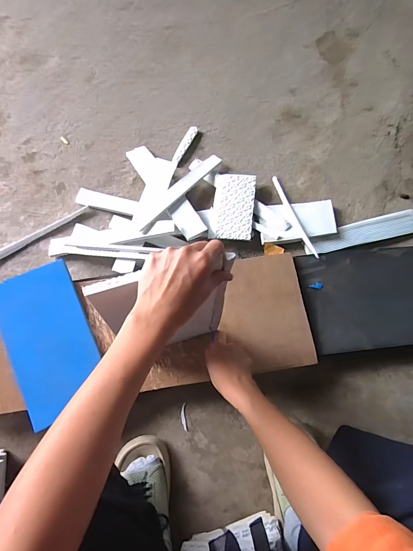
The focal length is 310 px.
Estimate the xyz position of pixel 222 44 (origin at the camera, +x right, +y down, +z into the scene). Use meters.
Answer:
(0.041, -0.610, 0.905)

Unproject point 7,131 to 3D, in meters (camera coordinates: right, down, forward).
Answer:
(-0.492, -0.350, 0.786)

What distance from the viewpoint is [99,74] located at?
2.796 ft

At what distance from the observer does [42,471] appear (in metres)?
0.202

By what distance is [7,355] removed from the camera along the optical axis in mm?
545

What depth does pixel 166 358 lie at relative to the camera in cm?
58.1

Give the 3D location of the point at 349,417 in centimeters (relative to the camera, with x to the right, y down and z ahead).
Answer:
(29.0, 29.2, 62.7)

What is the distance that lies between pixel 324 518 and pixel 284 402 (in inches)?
14.14

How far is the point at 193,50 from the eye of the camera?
89.8 cm

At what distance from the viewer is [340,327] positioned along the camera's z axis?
0.638 meters

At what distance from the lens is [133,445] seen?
0.553 m

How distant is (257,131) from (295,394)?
2.108ft

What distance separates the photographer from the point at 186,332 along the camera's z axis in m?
0.555

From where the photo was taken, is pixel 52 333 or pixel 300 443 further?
pixel 52 333

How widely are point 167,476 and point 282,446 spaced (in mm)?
331

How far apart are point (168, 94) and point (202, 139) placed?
0.502 feet

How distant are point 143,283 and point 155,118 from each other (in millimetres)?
649

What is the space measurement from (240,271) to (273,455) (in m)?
0.357

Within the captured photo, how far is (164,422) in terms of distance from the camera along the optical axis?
60.3cm

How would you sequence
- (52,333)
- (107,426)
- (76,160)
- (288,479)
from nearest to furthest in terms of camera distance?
(107,426) < (288,479) < (52,333) < (76,160)

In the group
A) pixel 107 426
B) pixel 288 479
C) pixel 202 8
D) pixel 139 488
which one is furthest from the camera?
pixel 202 8

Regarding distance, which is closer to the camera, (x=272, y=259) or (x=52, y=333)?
(x=52, y=333)

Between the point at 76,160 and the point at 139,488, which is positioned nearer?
the point at 139,488
